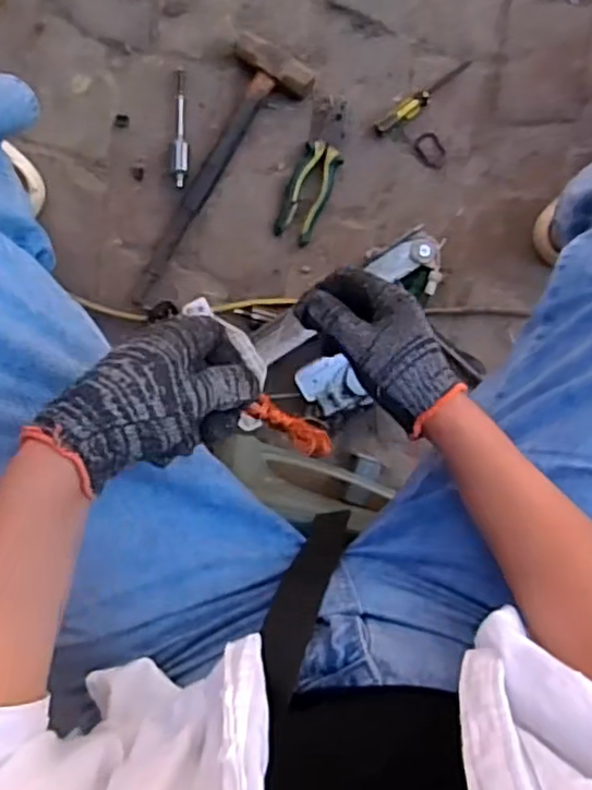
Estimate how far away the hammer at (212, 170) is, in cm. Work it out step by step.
Edge pixels: (249, 32), (138, 307)
Real size across the line of sight ≈ 37.1 cm
Size in pixels = √((249 − 138)² + (307 − 32)²) = 297 px
Focal length ≈ 710 px
Distance = focal length × real size ÷ size in pixels = 710 × 37.1 ÷ 297 = 88.7 cm
